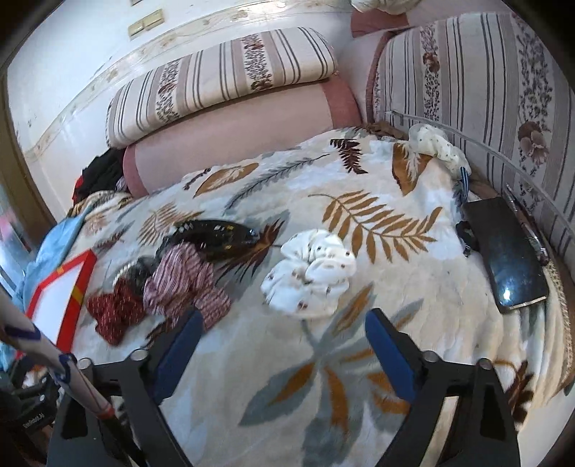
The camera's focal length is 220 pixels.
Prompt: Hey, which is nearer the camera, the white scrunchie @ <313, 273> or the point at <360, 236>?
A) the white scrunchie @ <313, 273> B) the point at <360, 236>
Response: A

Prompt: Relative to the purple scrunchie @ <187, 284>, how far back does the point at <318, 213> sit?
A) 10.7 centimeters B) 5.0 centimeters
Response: A

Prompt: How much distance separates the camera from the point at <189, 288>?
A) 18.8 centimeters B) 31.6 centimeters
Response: A

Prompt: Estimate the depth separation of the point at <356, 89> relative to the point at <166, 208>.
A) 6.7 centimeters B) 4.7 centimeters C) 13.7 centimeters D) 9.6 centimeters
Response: D

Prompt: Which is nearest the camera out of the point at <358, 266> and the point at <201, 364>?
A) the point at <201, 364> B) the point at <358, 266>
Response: A

